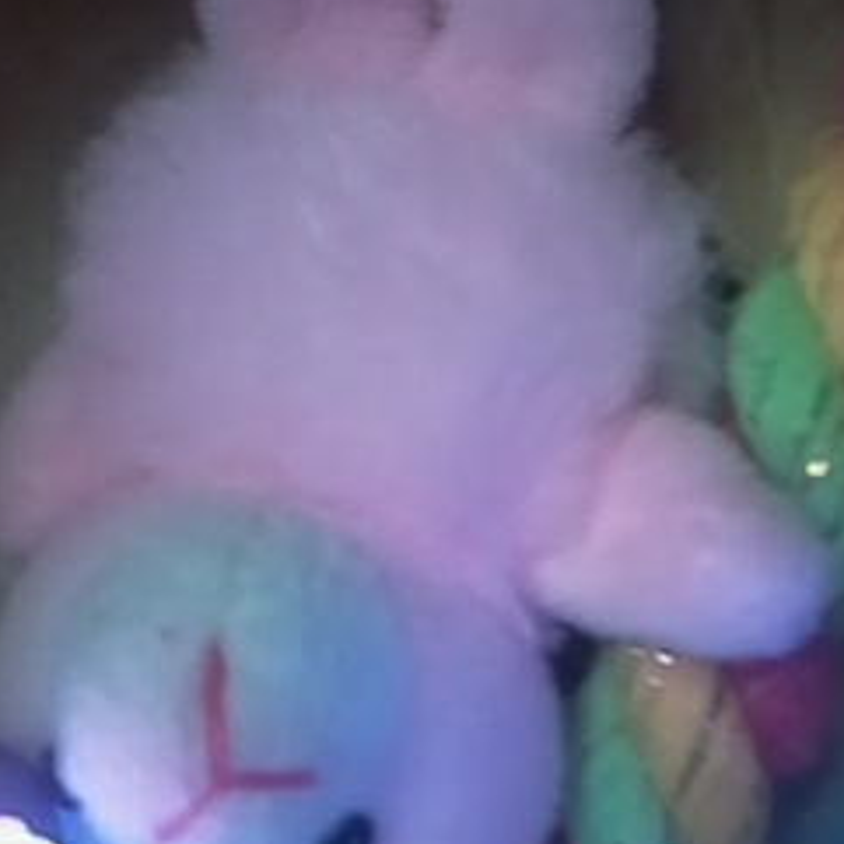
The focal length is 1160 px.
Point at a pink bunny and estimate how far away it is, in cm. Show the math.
Pixel: (341, 436)
Edges: (34, 558), (686, 367)
Size in pixels = √((686 - 34)² + (558 - 367)²) = 679 px
Real size ≈ 4.3 cm
Distance from the camera = focal length × real size / size in pixels = 1160 × 4.3 / 679 = 7.3 cm
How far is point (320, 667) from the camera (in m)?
0.062
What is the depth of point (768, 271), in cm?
8.1
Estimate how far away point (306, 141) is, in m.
0.070
